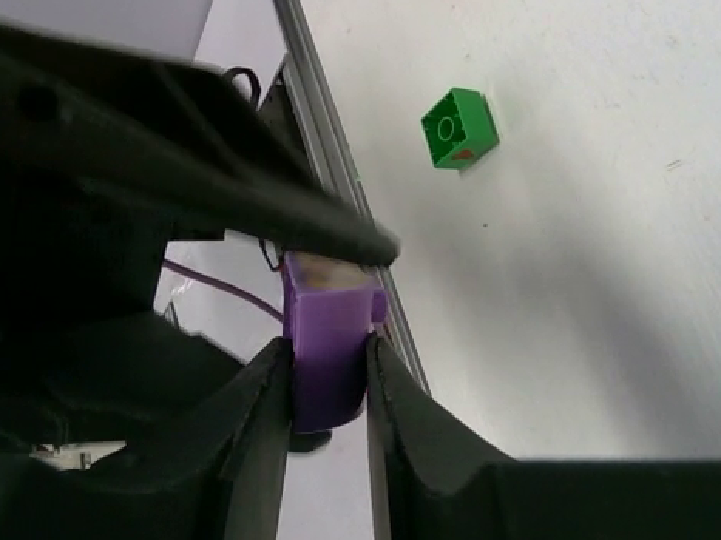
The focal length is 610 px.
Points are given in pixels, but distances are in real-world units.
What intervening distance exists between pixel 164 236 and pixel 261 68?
0.431m

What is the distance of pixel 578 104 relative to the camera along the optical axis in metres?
0.281

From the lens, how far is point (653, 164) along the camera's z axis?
0.822ft

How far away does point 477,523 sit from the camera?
0.122 feet

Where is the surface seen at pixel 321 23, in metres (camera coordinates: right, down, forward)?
(-0.031, -0.197, 0.486)

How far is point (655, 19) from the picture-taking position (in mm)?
248

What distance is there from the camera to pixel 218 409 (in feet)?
0.311

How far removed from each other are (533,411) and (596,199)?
0.372 feet

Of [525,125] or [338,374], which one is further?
[525,125]

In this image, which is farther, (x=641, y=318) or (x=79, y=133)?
(x=641, y=318)

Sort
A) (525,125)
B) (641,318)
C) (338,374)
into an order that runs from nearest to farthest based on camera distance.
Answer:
(338,374) → (641,318) → (525,125)

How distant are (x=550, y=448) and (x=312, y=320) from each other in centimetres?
21.5

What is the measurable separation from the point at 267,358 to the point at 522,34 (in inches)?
9.91

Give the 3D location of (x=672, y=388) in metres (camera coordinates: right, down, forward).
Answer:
(0.129, 0.049, 0.248)

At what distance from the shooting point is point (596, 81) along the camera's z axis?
273 mm

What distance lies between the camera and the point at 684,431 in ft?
0.800

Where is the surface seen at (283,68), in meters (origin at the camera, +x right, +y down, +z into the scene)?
(-0.069, -0.181, 0.545)

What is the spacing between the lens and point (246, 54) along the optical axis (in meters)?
0.614

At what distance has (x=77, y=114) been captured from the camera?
119mm

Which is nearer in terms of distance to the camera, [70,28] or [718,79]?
[718,79]

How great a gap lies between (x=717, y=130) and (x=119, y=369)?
0.739 ft

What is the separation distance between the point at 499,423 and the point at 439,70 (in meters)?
0.210

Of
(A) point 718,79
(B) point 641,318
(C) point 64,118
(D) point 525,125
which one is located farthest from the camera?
(D) point 525,125
